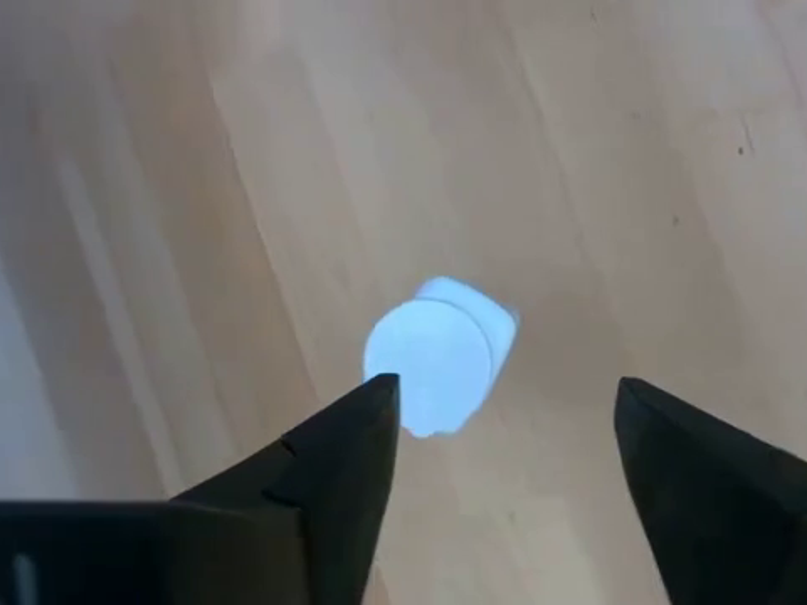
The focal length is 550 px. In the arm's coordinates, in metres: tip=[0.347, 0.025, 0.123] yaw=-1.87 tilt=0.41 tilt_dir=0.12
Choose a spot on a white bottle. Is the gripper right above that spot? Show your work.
White bottle: at (443, 338)
Going straight down, the gripper lands at: (539, 357)
Offset right in the image ~ -0.024 m
Offset up in the image ~ 0.011 m
Image right, in the arm's axes = (cos(yaw), sin(yaw)) = (cos(-1.87), sin(-1.87)) = (-0.295, -0.956)
Image up, in the arm's axes = (-sin(yaw), cos(yaw)) = (0.956, -0.295)
Move = offset right * image right + offset up * image up = -0.024 * (-0.295, -0.956) + 0.011 * (0.956, -0.295) = (0.018, 0.020) m
Goal = tip + move = (0.347, 0.025) + (0.018, 0.020) = (0.365, 0.045) m
Length of the move = sqrt(0.018**2 + 0.020**2) = 0.027 m
Lined up (within 0.02 m)? 0.027 >= 0.02, so no
